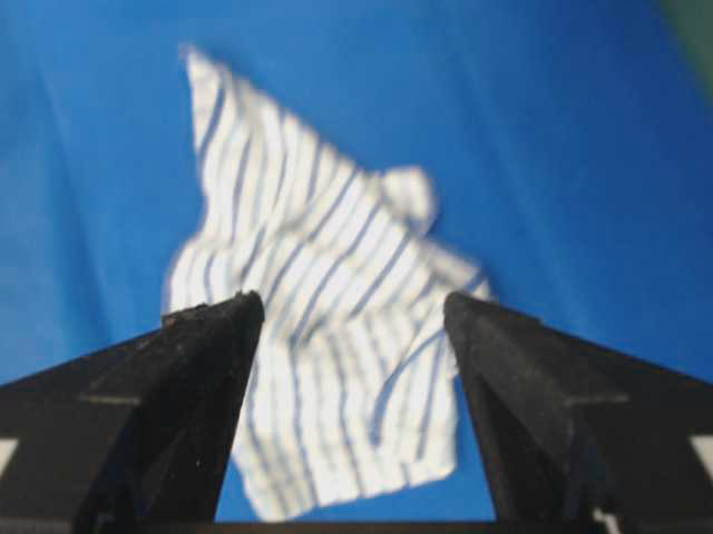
Distance of point (378, 101) from the lens?
(A) 281 millimeters
(B) 474 millimeters
B
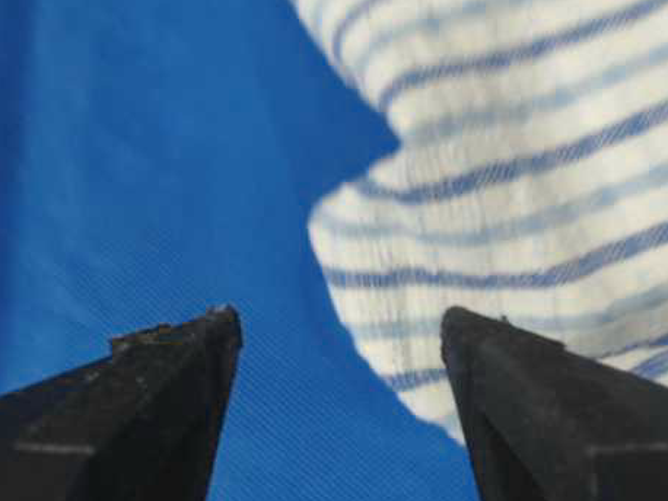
Distance of the towel at (579, 146) from the lens?
(A) 406 millimeters
(B) 675 millimeters
(C) 244 millimeters
C
